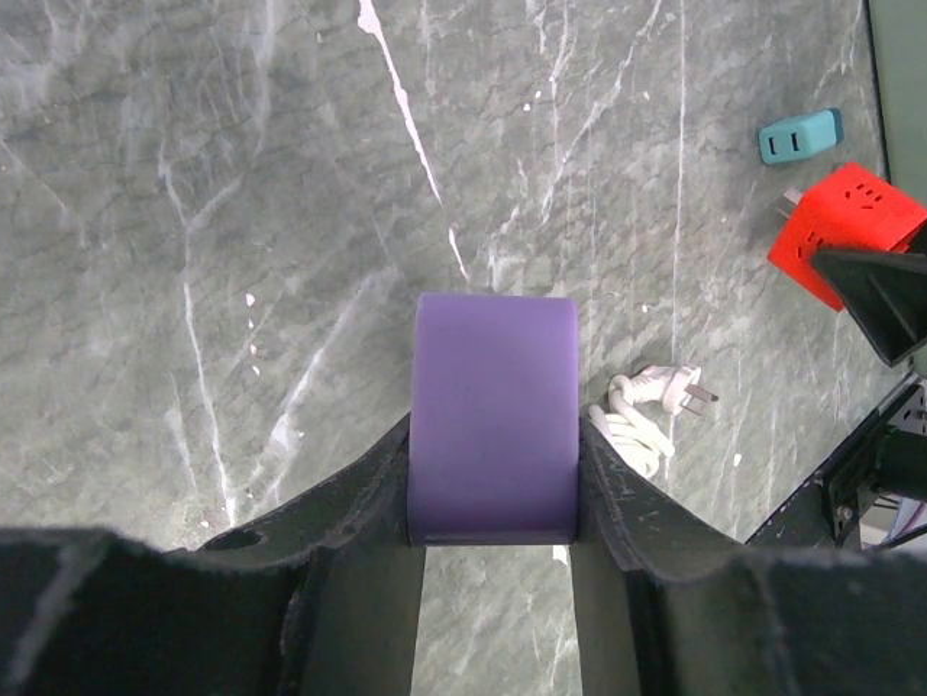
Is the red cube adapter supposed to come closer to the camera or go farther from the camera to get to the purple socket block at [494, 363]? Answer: closer
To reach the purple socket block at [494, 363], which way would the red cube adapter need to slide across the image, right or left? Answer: left
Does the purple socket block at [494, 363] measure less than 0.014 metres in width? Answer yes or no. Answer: no
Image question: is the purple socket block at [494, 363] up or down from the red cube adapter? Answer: down
